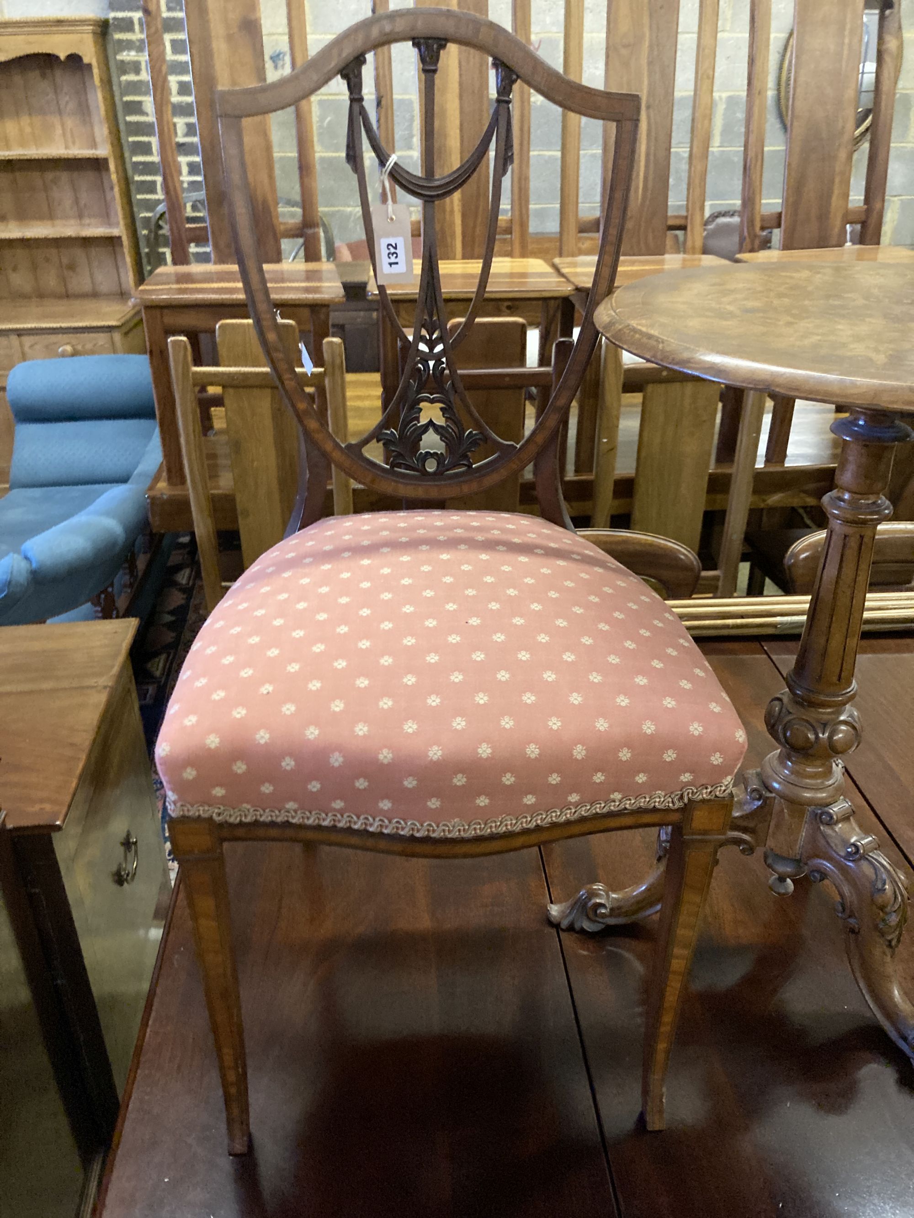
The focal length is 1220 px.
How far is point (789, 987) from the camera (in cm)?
119.2
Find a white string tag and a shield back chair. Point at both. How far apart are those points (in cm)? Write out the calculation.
White string tag: at (391, 235), depth ≈ 116.9 cm
Shield back chair: at (439, 605), depth ≈ 98.1 cm
Offset in the image plane ≈ 35.8 cm
Depth offset = 116.9 - 98.1 = 18.8 cm
Distance = √(offset in the image plane² + depth offset²) = √(35.8² + 18.8²) = 40.4 cm
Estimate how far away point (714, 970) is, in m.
1.21
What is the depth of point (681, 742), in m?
0.91
